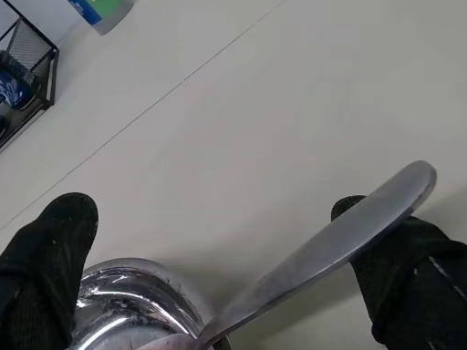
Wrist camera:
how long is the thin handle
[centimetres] 7.4 centimetres
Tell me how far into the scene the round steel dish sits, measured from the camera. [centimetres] 15.5 centimetres
